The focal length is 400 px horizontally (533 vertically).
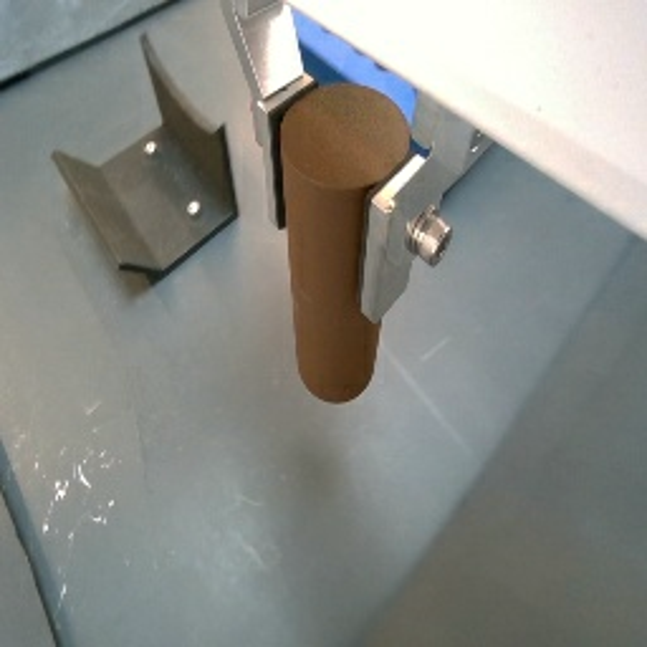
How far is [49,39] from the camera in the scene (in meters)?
0.428

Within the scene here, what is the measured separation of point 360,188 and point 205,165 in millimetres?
267

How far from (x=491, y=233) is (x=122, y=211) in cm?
32.7

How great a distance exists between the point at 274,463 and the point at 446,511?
0.117 metres

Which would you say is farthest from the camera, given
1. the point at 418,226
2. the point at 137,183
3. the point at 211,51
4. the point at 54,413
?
the point at 211,51

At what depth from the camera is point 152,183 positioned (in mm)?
360

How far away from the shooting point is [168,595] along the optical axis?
9.41 inches

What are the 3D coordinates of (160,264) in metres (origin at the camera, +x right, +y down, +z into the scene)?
(-0.129, -0.037, 0.325)

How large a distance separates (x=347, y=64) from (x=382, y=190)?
11.62 inches

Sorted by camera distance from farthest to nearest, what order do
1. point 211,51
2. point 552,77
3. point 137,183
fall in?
point 211,51 > point 137,183 > point 552,77

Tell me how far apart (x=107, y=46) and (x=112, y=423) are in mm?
351

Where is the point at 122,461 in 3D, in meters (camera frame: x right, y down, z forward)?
(-0.133, 0.071, 0.270)

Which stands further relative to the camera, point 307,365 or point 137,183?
point 137,183

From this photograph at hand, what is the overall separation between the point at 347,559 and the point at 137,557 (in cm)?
13.2

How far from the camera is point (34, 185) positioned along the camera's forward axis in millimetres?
365

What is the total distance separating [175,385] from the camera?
0.292 metres

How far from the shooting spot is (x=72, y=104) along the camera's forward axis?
410 millimetres

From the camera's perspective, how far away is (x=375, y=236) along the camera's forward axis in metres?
0.112

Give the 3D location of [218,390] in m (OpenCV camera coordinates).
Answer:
(-0.072, 0.037, 0.291)

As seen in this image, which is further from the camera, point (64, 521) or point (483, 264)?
point (483, 264)

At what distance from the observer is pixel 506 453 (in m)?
0.267

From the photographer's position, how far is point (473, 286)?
1.082 ft

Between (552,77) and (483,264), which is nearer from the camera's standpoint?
(552,77)
